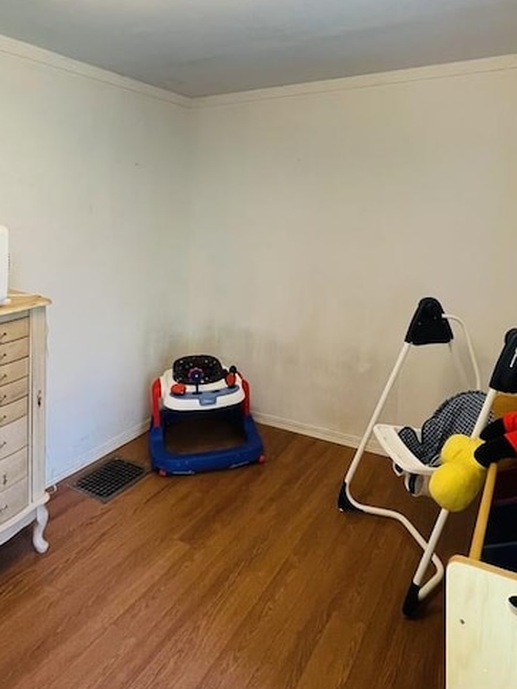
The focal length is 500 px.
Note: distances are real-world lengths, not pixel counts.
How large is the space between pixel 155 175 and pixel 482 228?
1.95 meters

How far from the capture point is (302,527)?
2510 millimetres

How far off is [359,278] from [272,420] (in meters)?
1.18

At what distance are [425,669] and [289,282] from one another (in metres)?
2.04

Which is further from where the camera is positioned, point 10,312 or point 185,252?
point 185,252

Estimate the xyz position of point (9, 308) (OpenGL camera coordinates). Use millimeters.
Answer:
(-960, 151, -1861)

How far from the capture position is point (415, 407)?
3.00 m

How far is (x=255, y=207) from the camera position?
3206mm

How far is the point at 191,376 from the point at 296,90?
1862 millimetres

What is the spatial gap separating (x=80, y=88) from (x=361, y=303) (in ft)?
6.58

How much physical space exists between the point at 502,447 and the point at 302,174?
207 cm

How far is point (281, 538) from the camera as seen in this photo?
2426 millimetres

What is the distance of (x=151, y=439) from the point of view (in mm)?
3022

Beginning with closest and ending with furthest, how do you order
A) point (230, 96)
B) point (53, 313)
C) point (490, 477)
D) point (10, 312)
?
point (490, 477) < point (10, 312) < point (53, 313) < point (230, 96)

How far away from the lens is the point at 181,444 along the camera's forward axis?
3179mm

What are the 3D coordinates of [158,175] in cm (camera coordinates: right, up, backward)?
(-66, 111, -307)

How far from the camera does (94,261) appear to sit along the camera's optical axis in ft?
9.00

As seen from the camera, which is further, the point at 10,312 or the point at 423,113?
the point at 423,113

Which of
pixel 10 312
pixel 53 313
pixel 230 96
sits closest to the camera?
pixel 10 312

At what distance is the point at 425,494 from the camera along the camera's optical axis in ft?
8.12

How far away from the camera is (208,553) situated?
2.31m

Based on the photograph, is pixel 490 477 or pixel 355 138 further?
pixel 355 138

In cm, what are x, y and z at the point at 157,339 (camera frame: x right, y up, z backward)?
(-70, 6, -338)
